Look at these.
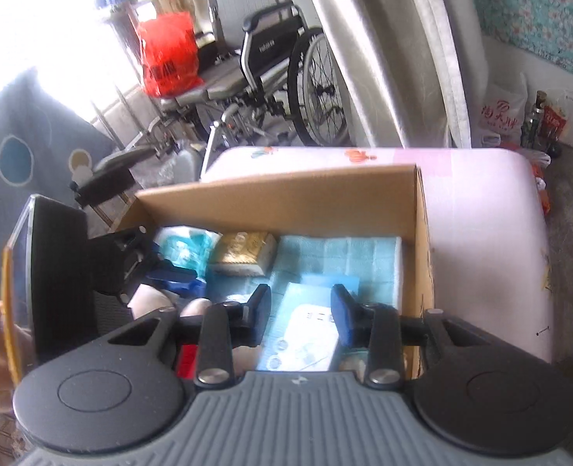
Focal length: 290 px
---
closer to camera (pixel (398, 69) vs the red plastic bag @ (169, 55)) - Pixel (398, 69)
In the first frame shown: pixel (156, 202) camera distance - 15 in
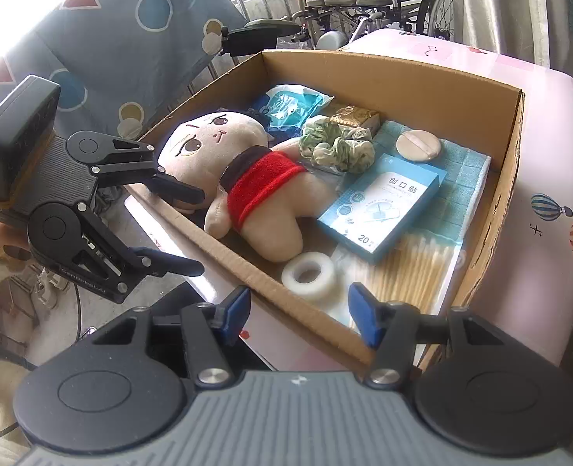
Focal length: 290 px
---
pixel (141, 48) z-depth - 43 in
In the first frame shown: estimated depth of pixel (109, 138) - 49 in
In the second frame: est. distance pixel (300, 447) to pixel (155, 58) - 63 in
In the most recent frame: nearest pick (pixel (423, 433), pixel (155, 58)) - Pixel (423, 433)
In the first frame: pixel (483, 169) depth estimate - 15 in
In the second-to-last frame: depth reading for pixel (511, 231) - 12 in
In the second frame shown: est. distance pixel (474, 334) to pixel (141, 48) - 62 in
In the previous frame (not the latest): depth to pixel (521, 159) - 14 in
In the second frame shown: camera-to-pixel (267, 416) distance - 2 in
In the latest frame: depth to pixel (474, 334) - 3 in
